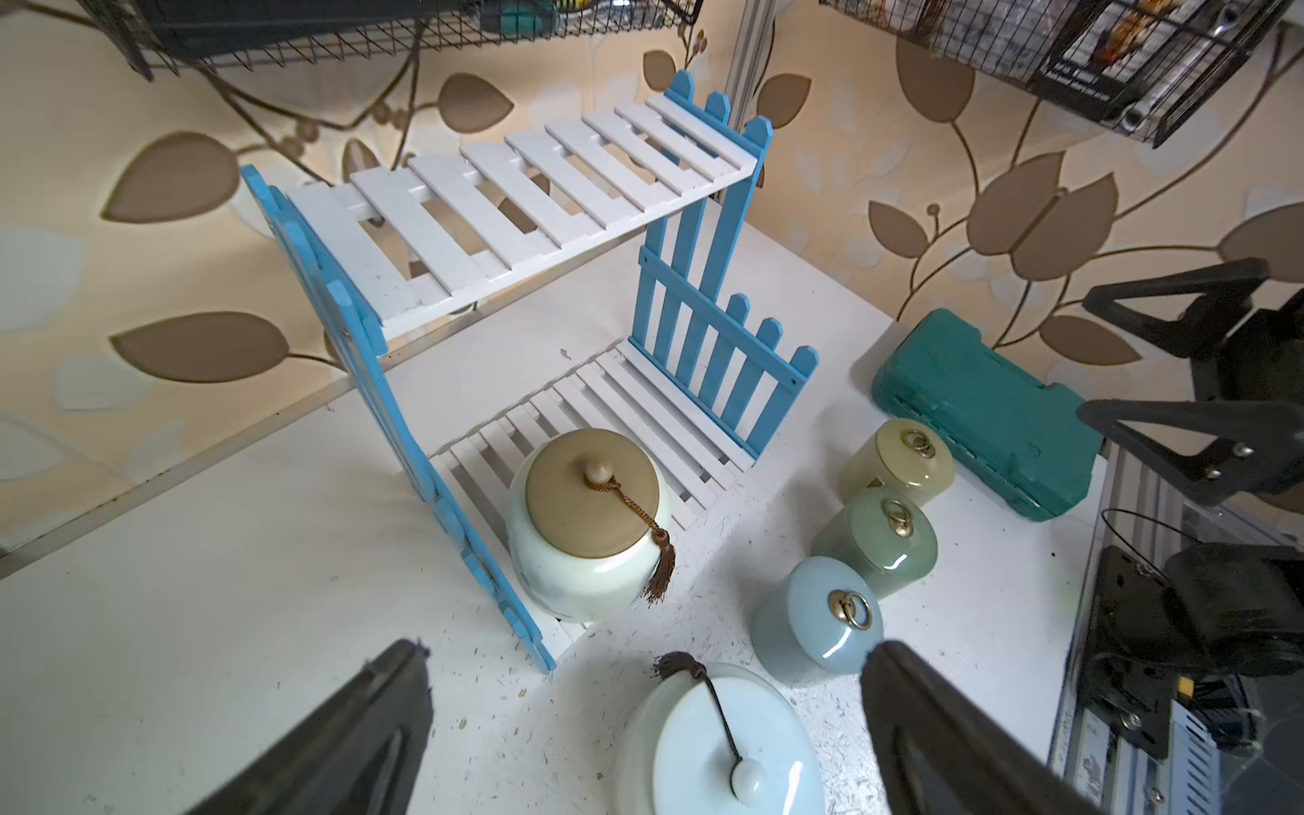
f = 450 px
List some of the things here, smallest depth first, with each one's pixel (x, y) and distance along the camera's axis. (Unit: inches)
blue and white wooden rack: [381, 255]; 8.3 in
white jar with beige lid: [577, 549]; 12.0 in
small blue canister: [824, 621]; 13.3 in
small green canister: [881, 533]; 15.3 in
white jar with beige lid: [907, 456]; 17.3 in
teal plastic case: [1023, 437]; 21.0 in

